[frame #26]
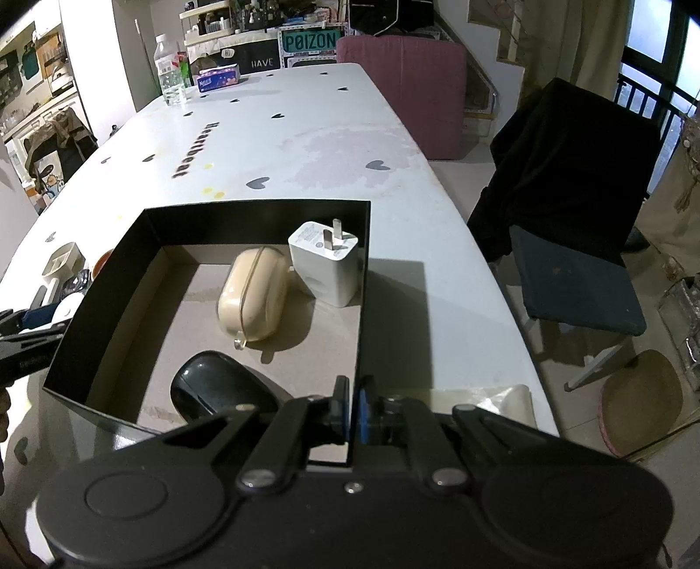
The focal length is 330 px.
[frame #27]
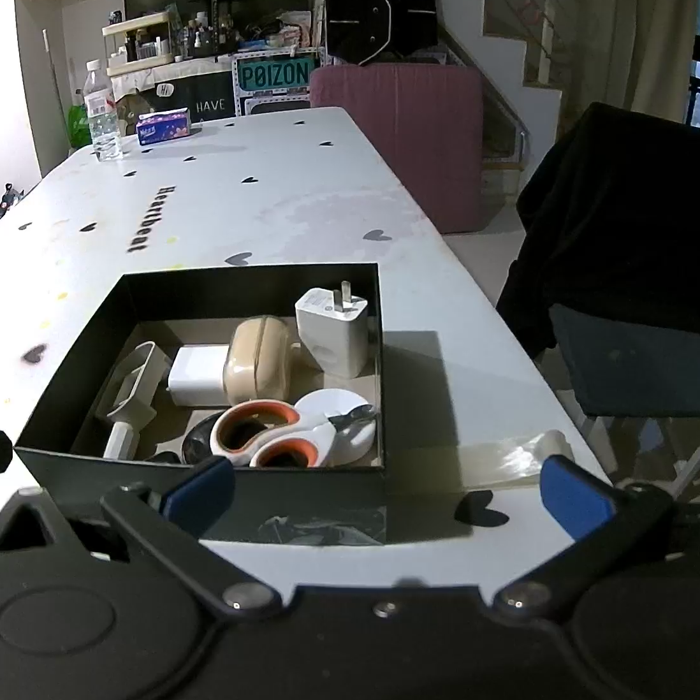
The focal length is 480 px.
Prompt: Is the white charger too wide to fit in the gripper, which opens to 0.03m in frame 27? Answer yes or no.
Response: Yes.

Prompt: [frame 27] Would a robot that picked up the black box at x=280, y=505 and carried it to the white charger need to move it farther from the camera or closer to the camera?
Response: Farther.

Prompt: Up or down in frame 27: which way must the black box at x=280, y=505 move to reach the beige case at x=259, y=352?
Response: Up.

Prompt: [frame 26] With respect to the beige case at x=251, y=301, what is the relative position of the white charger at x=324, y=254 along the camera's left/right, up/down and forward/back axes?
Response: 0.045m to the right, 0.031m up, 0.012m forward.

